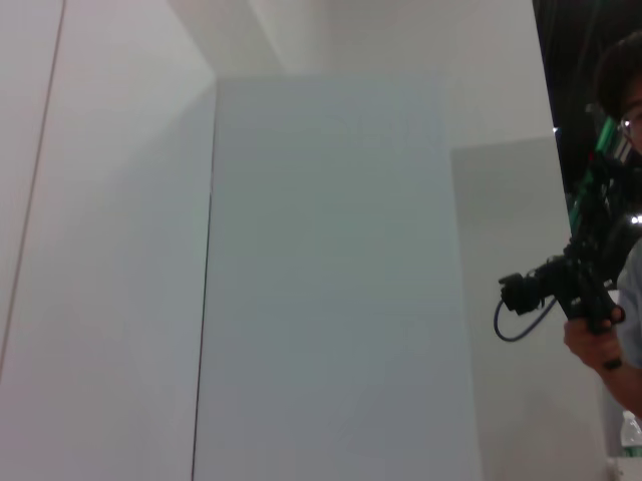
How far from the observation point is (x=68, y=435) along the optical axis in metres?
0.580

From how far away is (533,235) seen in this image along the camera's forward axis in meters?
1.846

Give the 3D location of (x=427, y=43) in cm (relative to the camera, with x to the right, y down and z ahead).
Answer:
(39.0, -68.9, 211.5)

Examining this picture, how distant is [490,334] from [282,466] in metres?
1.104

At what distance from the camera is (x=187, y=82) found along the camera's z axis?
894 mm

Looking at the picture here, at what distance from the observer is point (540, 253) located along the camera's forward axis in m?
1.829

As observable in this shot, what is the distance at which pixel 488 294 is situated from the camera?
71.10 inches

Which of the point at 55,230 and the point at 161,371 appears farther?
the point at 161,371

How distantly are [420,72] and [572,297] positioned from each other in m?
0.419

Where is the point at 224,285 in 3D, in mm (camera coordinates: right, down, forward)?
(-131, 61, 891)

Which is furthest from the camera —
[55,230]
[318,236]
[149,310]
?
[318,236]

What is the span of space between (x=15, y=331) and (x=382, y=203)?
54.7 cm

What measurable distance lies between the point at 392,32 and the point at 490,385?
1.228m

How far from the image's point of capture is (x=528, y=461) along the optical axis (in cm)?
164.9

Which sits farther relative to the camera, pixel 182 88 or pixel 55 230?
pixel 182 88

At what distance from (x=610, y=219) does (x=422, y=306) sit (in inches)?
23.89

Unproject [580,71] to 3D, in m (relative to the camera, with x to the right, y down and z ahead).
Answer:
(1.746, -1.131, 4.053)

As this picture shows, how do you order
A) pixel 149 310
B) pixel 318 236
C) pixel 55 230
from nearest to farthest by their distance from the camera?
pixel 55 230
pixel 149 310
pixel 318 236

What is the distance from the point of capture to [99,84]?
680mm

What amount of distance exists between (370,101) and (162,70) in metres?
0.329

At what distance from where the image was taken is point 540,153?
6.326 ft

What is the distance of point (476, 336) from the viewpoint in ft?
5.813

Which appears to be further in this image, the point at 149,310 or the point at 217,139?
the point at 217,139
